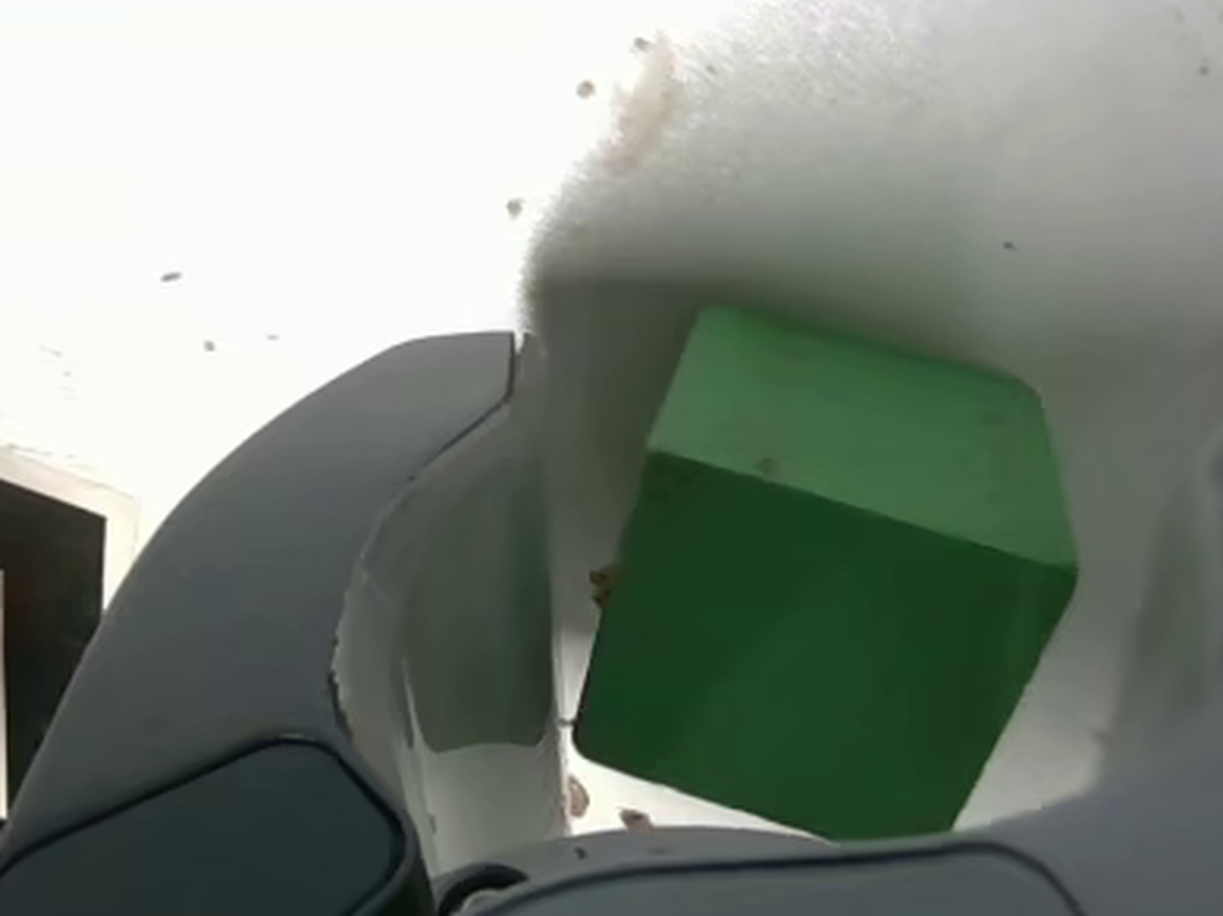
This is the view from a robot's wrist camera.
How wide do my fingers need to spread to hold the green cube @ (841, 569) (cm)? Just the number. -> 3.9
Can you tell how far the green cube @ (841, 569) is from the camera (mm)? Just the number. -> 113
